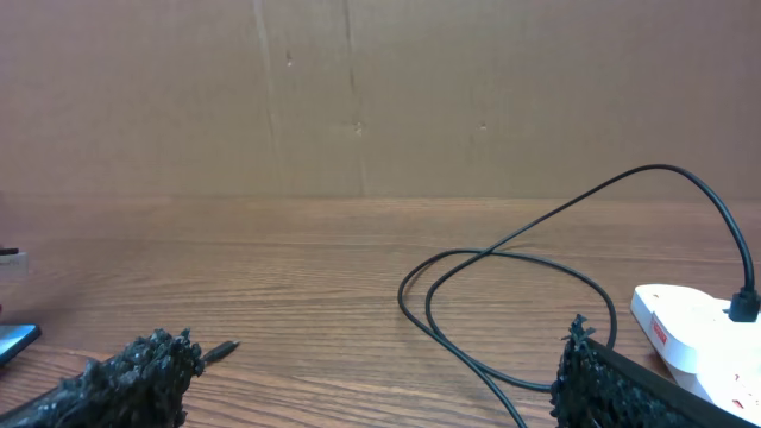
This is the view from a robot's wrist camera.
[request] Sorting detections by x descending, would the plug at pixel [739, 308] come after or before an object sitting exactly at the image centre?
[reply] before
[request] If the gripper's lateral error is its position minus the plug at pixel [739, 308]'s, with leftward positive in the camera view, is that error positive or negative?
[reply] positive
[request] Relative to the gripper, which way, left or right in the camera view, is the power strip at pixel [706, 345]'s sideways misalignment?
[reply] right
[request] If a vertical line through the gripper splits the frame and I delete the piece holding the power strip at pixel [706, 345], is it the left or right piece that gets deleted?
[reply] right
